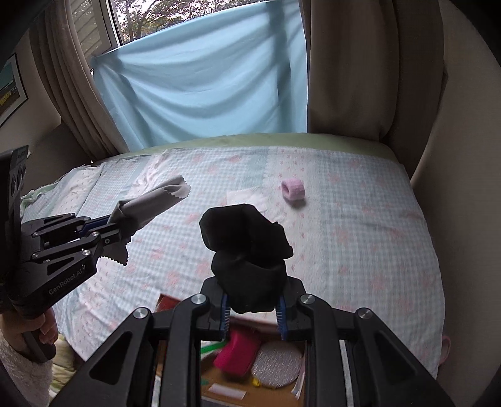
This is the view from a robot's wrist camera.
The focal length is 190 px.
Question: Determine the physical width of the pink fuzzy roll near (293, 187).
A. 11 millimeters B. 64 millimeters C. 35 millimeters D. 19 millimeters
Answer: B

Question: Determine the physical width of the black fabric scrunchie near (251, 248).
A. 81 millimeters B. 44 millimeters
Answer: B

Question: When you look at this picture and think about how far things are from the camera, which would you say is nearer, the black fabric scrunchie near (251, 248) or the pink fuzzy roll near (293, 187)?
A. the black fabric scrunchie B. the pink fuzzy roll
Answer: A

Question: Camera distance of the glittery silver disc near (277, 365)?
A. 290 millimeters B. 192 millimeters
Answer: A

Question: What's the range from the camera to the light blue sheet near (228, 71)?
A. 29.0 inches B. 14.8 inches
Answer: A

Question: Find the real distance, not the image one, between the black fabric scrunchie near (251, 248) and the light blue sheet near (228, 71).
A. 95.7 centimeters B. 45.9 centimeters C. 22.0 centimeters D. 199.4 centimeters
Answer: A

